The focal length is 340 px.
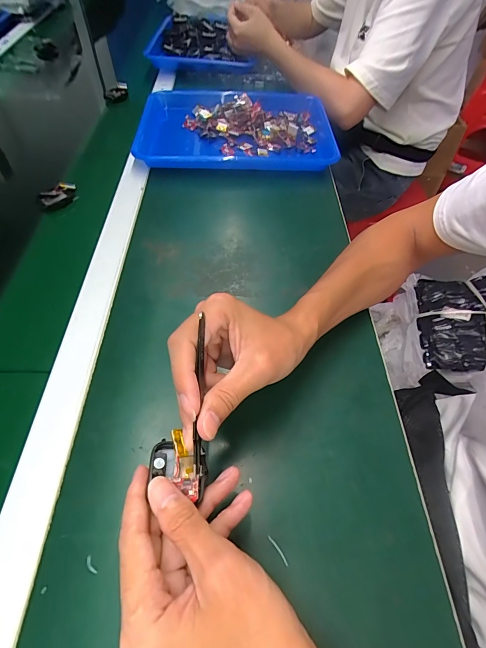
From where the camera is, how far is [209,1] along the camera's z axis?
0.956m

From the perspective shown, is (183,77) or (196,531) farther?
(183,77)

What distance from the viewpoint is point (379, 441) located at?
1.019 feet

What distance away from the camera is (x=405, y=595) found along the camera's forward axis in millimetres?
251

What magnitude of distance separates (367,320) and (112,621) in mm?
340

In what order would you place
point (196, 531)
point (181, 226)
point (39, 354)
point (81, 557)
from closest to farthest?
1. point (196, 531)
2. point (81, 557)
3. point (181, 226)
4. point (39, 354)

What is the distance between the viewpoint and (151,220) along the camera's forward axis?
489 mm

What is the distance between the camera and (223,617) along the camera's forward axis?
0.166 m

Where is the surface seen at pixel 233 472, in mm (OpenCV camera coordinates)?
(-6, 104, 241)

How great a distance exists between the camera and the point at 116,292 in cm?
40.5

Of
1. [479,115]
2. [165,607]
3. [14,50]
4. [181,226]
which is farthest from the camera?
[479,115]

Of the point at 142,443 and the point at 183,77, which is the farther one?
the point at 183,77

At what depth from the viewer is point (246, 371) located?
0.241m

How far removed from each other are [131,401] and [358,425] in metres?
0.215

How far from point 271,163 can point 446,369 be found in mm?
540

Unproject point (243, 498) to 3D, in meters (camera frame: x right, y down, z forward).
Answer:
(0.001, 0.118, 0.230)

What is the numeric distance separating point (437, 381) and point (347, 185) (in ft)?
1.934

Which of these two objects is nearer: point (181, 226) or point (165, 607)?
point (165, 607)

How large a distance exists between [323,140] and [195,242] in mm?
318

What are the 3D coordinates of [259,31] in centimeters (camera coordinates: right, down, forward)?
(3.4, -62.9, 73.5)

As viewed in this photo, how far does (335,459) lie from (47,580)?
0.236 m

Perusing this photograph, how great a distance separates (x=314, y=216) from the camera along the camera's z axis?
19.49 inches

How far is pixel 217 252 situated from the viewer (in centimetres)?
45.0
